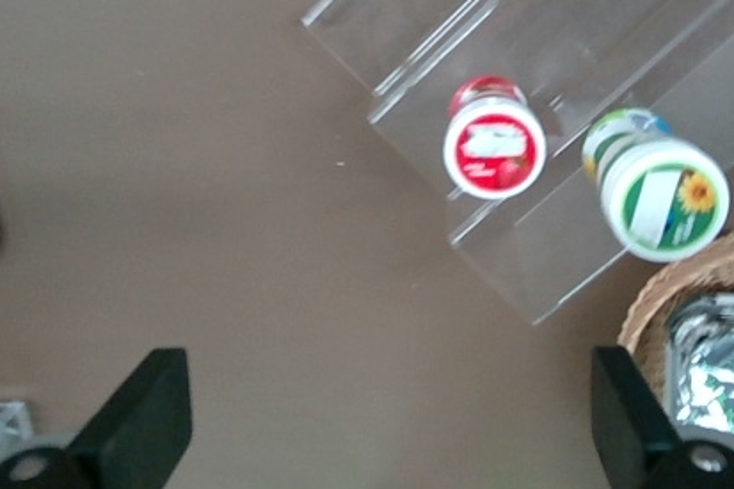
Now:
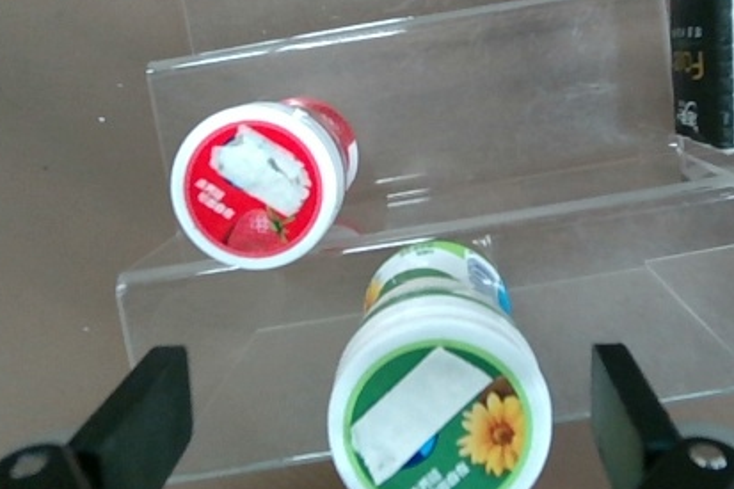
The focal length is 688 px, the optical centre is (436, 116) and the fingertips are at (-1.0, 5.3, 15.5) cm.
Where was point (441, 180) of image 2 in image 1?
[576, 75]
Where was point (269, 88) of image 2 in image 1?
[441, 86]
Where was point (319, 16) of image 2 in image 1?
[431, 20]
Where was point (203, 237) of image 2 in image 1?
[485, 192]
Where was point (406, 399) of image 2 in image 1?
[646, 203]
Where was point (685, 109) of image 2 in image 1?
out of view
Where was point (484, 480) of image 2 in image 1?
[704, 217]
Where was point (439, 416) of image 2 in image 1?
[667, 202]
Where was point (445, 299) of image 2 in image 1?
[635, 149]
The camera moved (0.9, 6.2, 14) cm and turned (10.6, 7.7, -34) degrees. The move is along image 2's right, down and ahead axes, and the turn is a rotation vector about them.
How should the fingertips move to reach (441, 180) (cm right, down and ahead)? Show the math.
Same point in image 1: (576, 75)
Lens distortion: small
Corrected for the turn = (576, 75) rotated by (-10.6, -7.7, 34) degrees = (450, 254)
Disparity in y = 254 - 180 = 74 px
Pixels from centre = 254 - 116 = 138 px
Depth = (focal length · move down - pixels from centre · move ahead) / disparity = (688 · 6.2 - 138 · 14) / 74 = (4265.6 - 1932) / 74 = 2333.6 / 74 = 31.5 cm
Right of the camera = (x - centre x) · depth / focal length = (441 - 436) · 31.5 / 688 = 0.2 cm
Down from the camera = (y - centre y) · depth / focal length = (180 - 116) · 31.5 / 688 = 2.9 cm
From the fingertips = (right, down, depth) - fingertips = (0.2, 2.9, 31.5) - (-1.0, 5.3, 15.5) = (1.2, -2.4, 16.0) cm
Between the fingers? no
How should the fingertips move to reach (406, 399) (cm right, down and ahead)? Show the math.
Same point in image 1: (646, 203)
Lens distortion: small, but the parallax is too slight for a reliable depth
Depth ≈ 16.2 cm
Right of the camera = (x - centre x) · depth / focal length = (406 - 436) · 16.2 / 688 = -0.7 cm
Down from the camera = (y - centre y) · depth / focal length = (399 - 116) · 16.2 / 688 = 6.7 cm
From the fingertips = (right, down, depth) - fingertips = (-0.7, 6.7, 16.2) - (-1.0, 5.3, 15.5) = (0.3, 1.4, 0.7) cm
Between the fingers? maybe
